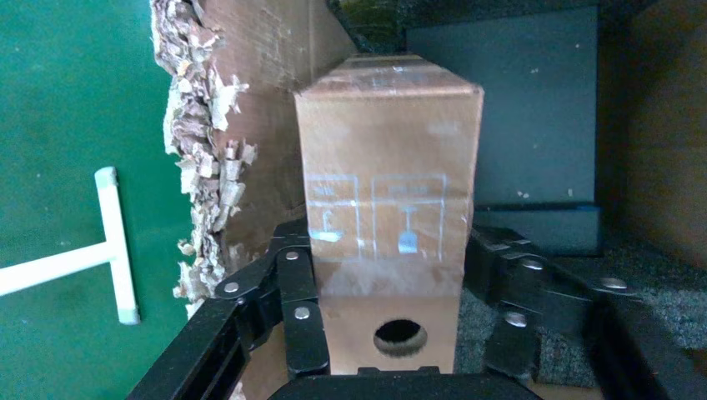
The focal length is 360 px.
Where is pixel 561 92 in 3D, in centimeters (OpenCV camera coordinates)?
(17.8, -9.6, 30.9)

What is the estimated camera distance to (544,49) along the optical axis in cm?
30.6

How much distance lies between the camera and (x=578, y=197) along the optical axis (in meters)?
0.32

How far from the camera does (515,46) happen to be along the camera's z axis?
310mm

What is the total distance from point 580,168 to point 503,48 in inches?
4.91

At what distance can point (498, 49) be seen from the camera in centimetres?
31.3

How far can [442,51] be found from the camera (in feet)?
1.06

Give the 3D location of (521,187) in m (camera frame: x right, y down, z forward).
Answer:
(0.153, -0.015, 0.330)

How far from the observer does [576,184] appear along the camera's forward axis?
0.32 metres

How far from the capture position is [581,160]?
31.5 centimetres

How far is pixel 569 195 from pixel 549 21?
0.492 feet

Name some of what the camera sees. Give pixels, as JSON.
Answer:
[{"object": "box", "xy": [388, 167]}]

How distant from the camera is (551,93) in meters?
0.31
